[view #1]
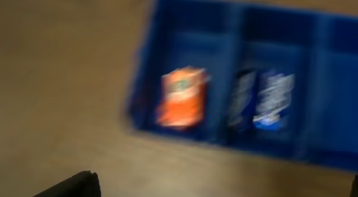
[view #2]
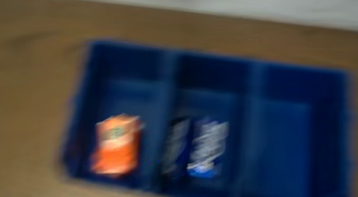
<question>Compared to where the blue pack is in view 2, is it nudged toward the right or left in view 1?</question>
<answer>Right.</answer>
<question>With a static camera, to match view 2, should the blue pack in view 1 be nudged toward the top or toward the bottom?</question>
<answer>Toward the bottom.</answer>
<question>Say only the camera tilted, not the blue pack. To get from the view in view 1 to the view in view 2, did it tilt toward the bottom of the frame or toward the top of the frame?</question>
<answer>Toward the top of the frame.</answer>
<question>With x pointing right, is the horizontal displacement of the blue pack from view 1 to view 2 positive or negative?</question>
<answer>Negative.</answer>
